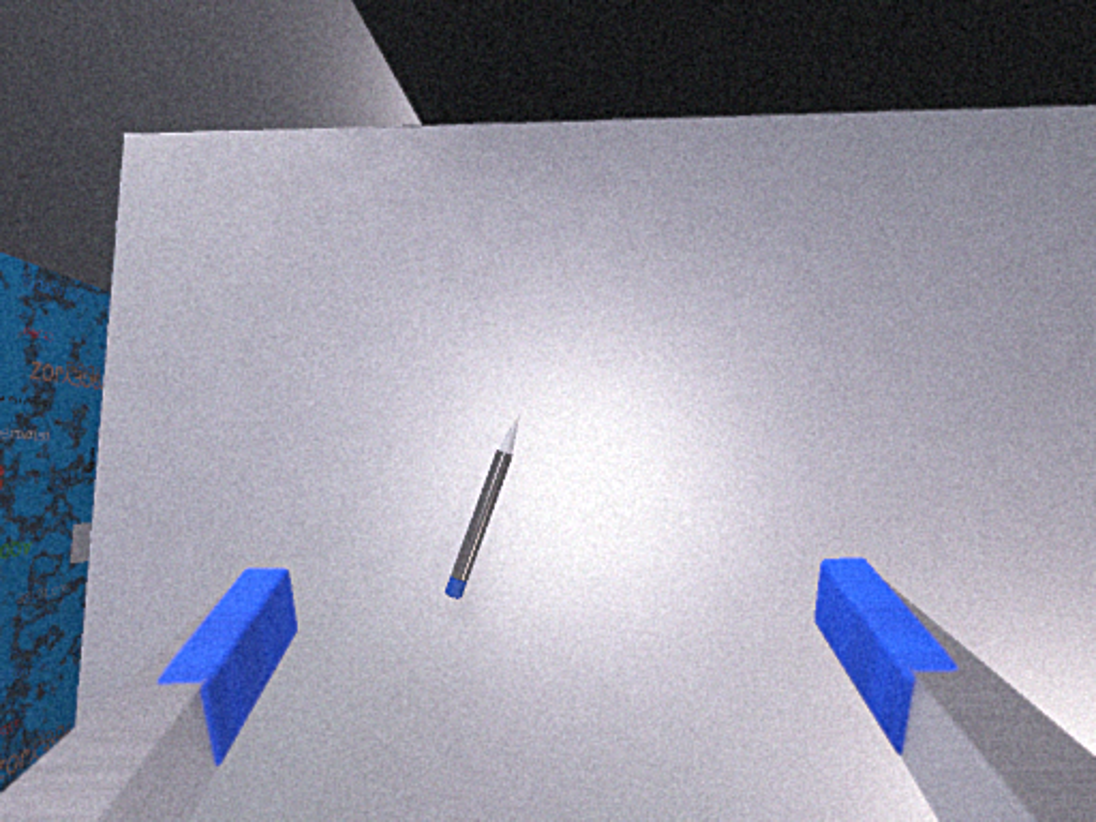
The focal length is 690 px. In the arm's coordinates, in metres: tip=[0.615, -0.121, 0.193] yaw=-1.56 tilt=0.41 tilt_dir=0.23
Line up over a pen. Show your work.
Pen: pixel (482, 514)
Where the gripper would land: (597, 515)
Error right in the image ≈ -0.056 m
Error up in the image ≈ 0.002 m
Image right, in the arm's axes = (cos(yaw), sin(yaw)) = (cos(-1.56), sin(-1.56)) = (0.011, -1.000)
Image up, in the arm's axes = (-sin(yaw), cos(yaw)) = (1.000, 0.011)
Move = error right × image right + error up × image up = -0.056 × (0.011, -1.000) + 0.002 × (1.000, 0.011) = (0.001, 0.056) m
Target = tip + move = (0.615, -0.121) + (0.001, 0.056) = (0.616, -0.065) m
Distance to move = √(0.001² + 0.056²) = 0.056 m
Lined up to begin with (within 0.02 m)? 0.056 ≥ 0.02, so no
